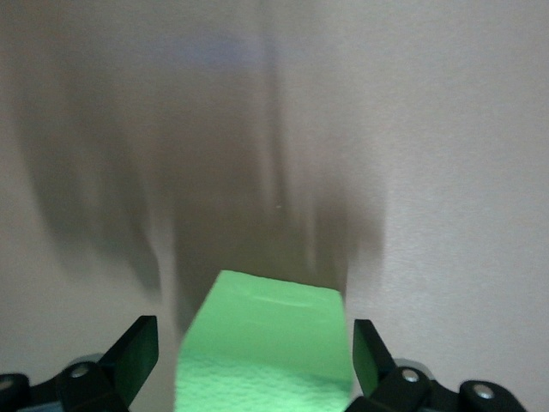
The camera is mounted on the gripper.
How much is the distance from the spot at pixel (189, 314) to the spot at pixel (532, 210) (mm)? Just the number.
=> 169
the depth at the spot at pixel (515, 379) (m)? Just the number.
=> 0.168
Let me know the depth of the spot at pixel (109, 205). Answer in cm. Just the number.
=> 15.9
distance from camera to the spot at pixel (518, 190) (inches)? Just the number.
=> 5.7
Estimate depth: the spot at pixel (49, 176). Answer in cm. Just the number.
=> 15.7
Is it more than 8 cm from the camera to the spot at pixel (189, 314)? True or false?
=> true
